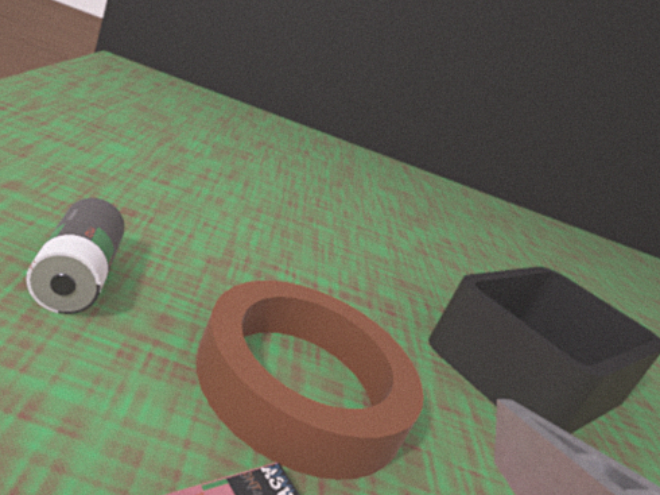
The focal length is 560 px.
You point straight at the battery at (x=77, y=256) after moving 7.3 cm to the left and 0.8 cm up.
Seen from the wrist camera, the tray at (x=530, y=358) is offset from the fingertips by 15.3 cm to the right.
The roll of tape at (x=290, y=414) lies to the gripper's right.
